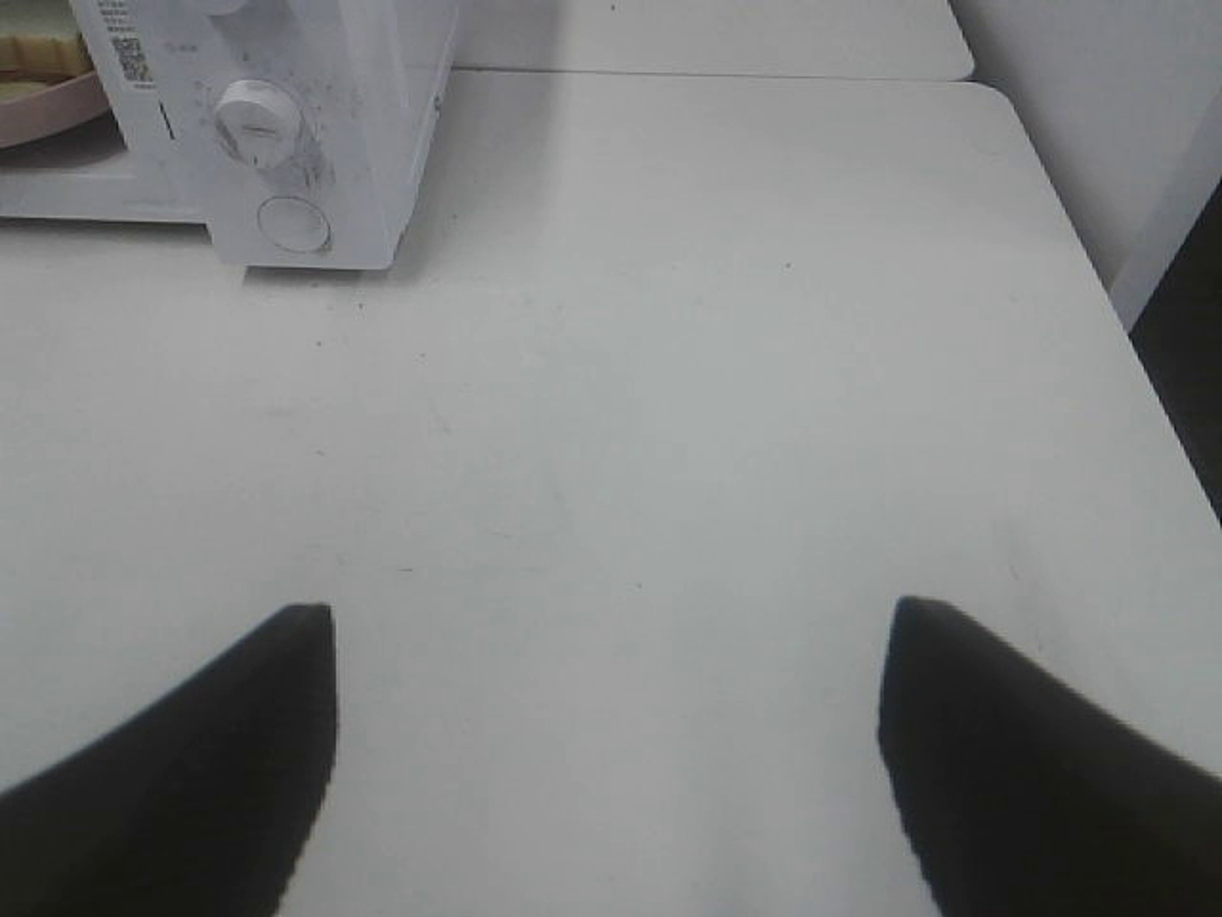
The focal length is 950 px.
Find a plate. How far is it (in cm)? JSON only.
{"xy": [39, 107], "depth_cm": 48.5}
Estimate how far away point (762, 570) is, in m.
0.408
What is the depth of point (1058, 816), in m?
0.081
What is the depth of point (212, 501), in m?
0.432
